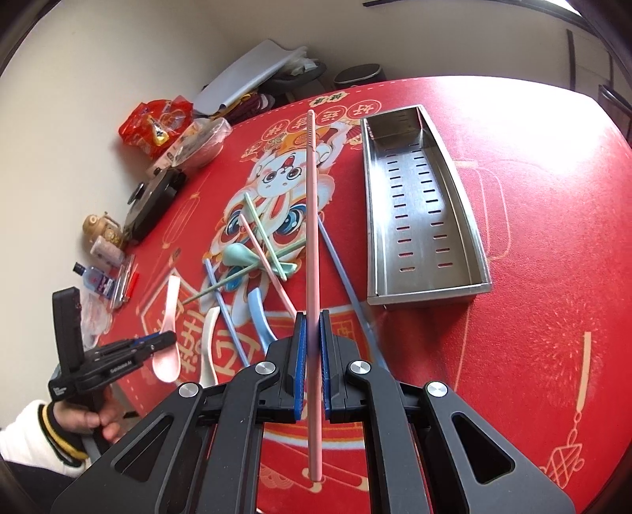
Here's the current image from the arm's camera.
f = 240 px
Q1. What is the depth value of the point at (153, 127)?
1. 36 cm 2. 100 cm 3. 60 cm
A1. 3. 60 cm

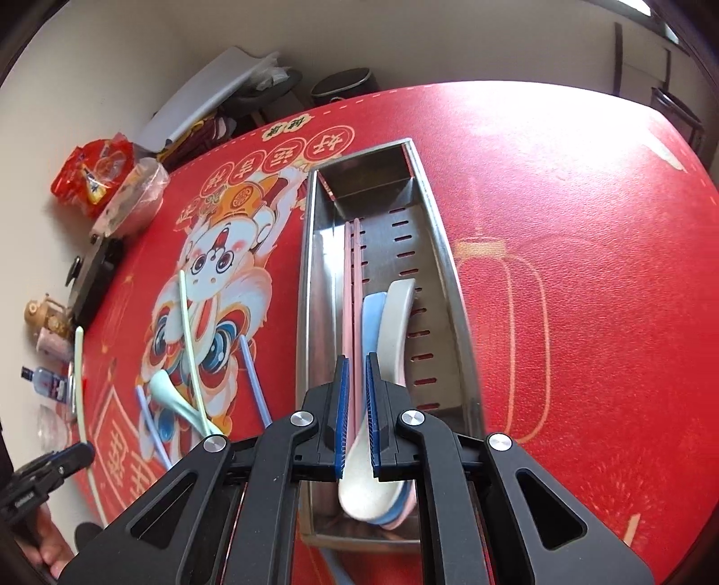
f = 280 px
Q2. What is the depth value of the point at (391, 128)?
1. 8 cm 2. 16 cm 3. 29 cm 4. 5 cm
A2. 3. 29 cm

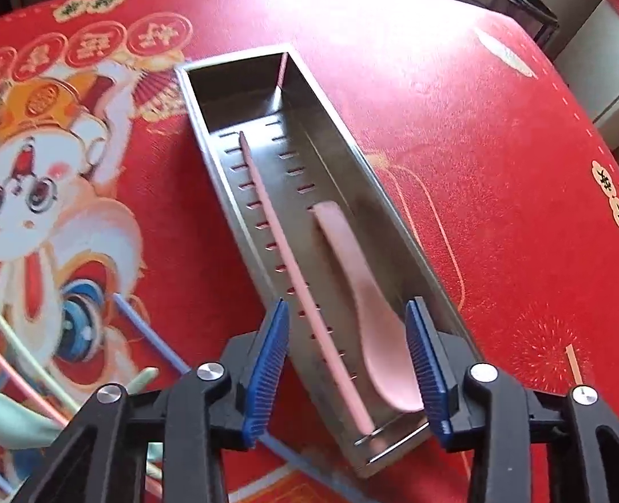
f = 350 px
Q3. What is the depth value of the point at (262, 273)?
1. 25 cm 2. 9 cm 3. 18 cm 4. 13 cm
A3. 3. 18 cm

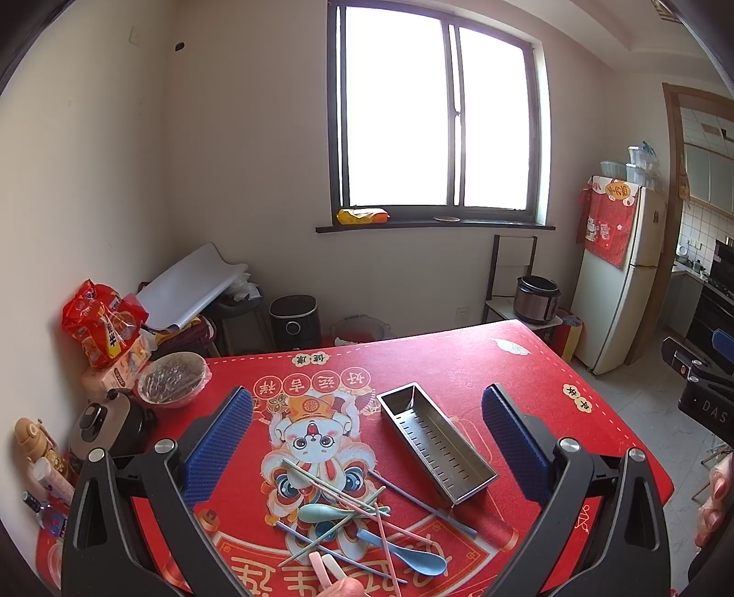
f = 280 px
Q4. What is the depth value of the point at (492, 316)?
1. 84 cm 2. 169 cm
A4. 2. 169 cm

